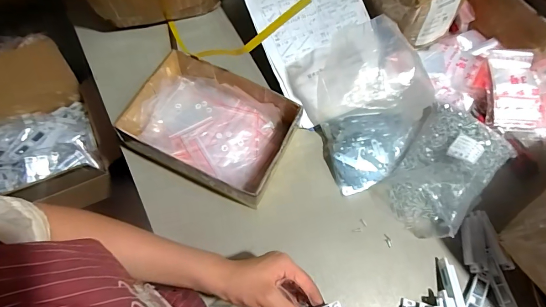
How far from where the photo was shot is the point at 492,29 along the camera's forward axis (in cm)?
68.8

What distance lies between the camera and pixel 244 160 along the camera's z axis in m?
0.582

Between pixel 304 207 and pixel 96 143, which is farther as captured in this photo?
pixel 96 143

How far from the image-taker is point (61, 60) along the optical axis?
30.04 inches

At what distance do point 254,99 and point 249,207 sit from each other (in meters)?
0.189

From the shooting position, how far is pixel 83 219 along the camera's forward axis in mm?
416

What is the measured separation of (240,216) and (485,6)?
0.613m

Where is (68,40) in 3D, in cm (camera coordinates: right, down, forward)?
(-59.3, -32.6, 101.7)

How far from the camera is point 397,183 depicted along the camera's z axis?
594 mm

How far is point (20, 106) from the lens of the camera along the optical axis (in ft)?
2.590

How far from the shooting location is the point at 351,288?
20.51 inches

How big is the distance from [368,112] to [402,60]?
0.325 feet

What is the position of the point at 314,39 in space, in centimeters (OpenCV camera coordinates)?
(7.7, -21.0, 65.1)

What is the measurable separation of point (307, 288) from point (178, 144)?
0.305 metres

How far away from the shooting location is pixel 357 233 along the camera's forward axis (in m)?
0.559

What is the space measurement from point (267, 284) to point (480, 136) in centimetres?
41.4

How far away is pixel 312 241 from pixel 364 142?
0.186 metres

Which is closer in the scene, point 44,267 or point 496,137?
point 44,267

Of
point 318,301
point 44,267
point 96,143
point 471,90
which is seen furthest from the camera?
point 96,143

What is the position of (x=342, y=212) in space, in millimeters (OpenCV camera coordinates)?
(113, 96, 575)

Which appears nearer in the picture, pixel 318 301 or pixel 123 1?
pixel 318 301

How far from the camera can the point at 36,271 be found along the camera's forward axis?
0.247m

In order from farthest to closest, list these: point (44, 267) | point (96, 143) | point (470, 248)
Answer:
point (96, 143), point (470, 248), point (44, 267)
